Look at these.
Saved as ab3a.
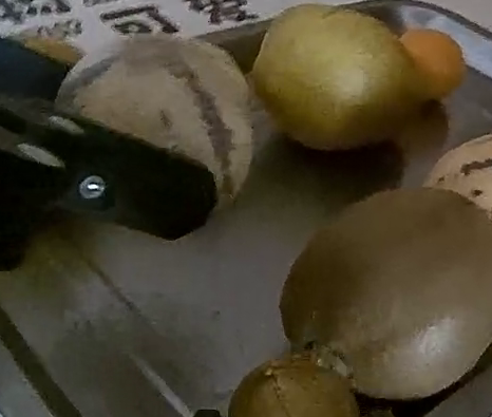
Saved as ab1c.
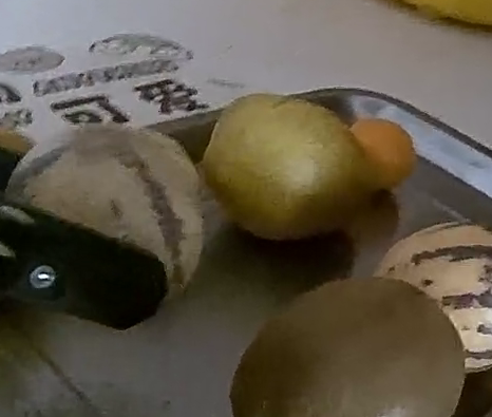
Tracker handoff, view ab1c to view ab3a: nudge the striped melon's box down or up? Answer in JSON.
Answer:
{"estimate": "up"}
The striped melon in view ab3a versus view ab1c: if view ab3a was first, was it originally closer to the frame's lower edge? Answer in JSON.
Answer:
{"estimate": "no"}
